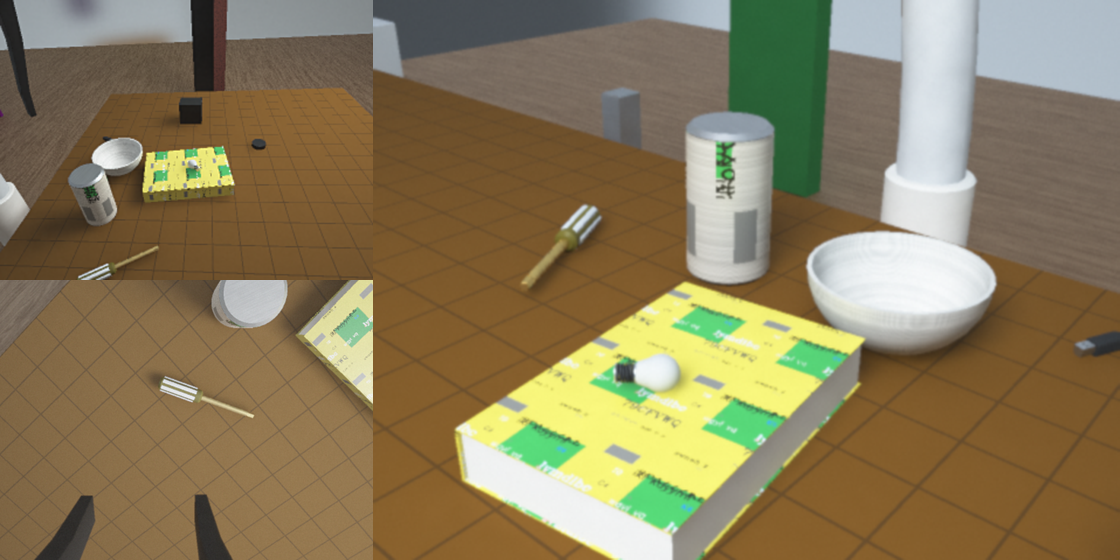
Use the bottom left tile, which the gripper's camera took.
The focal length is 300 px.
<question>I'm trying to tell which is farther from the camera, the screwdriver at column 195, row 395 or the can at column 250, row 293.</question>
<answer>screwdriver</answer>
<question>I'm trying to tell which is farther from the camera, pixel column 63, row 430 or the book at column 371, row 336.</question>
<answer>pixel column 63, row 430</answer>
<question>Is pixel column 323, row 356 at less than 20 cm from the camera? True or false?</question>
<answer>false</answer>
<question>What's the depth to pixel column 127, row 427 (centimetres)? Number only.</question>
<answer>45.9</answer>
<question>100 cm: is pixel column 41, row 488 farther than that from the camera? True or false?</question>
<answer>false</answer>
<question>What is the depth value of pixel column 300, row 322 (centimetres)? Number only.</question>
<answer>41.0</answer>
